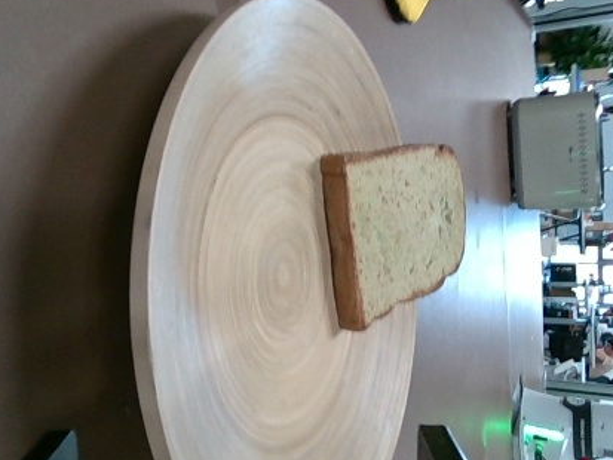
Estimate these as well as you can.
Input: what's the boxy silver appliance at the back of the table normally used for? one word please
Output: toasting
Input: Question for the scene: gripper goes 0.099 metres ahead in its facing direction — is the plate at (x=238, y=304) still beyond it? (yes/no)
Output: Yes.
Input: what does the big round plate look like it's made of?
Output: light-coloured wood
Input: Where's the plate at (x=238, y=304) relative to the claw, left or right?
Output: Left.
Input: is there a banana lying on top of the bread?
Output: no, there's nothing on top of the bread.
